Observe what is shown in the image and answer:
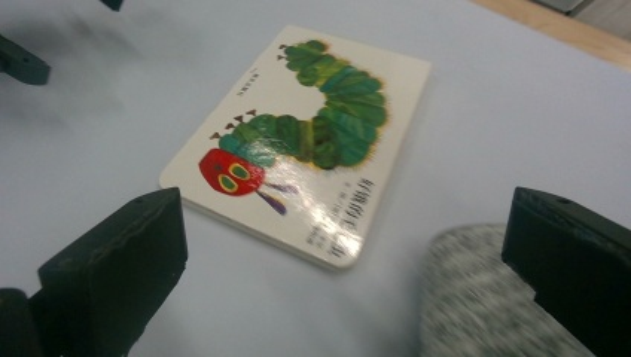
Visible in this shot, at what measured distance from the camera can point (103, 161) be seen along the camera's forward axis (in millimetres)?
218

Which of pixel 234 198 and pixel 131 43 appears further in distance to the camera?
pixel 131 43

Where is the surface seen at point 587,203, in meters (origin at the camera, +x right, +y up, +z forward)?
(0.171, -0.015, 0.200)

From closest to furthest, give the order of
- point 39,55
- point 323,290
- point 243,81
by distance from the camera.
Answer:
point 323,290 < point 243,81 < point 39,55

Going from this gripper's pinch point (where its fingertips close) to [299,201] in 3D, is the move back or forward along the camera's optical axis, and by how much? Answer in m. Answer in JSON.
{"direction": "forward", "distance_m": 0.076}

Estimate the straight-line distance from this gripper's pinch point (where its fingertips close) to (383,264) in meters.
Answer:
0.083

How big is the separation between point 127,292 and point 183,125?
7.55 inches

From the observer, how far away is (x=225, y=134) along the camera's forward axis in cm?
21.4

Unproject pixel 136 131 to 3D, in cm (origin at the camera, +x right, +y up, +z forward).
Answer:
(-12.9, 3.5, 23.3)

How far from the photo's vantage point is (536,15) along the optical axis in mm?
354

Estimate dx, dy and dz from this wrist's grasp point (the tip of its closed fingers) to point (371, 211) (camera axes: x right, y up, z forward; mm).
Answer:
(24, -10, 72)

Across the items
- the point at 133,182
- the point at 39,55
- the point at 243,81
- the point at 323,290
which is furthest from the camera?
the point at 39,55

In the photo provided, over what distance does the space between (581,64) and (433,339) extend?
277 millimetres

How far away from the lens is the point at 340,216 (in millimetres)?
183

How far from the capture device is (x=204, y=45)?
29.0 cm

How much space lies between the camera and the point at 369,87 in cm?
24.3

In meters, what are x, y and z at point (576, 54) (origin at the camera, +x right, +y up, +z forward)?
(0.234, 0.111, 0.285)

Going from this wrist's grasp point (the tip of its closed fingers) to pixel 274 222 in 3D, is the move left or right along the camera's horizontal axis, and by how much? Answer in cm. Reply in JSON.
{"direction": "left", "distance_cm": 3.1}

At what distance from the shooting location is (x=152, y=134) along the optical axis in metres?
0.231

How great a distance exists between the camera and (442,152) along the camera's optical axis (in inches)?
8.75

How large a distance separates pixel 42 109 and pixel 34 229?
111 millimetres

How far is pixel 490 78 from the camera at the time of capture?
266 mm

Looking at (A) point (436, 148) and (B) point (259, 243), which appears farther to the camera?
(A) point (436, 148)

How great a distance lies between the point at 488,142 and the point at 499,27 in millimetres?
154

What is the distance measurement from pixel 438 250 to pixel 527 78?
188mm

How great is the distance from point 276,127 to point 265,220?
69 mm

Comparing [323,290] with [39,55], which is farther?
[39,55]
